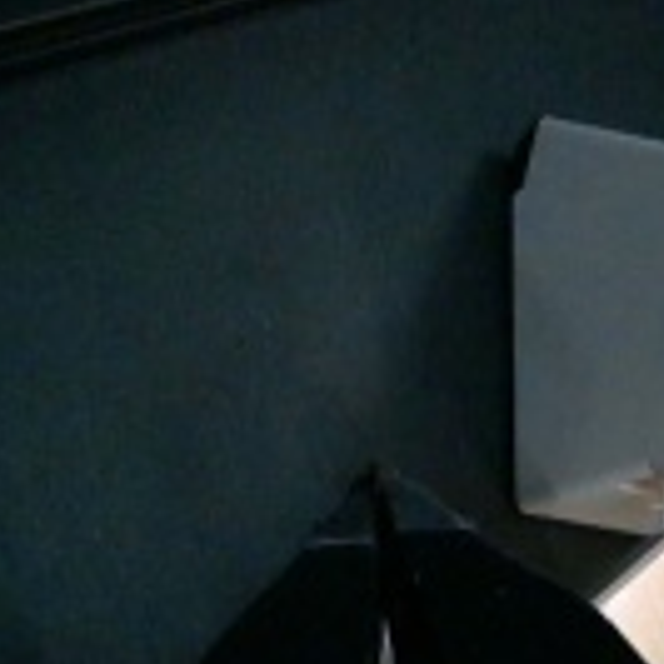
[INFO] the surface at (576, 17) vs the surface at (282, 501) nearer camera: The surface at (282, 501).
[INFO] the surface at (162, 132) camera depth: 23cm.
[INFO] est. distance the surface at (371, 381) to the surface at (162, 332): 6cm.
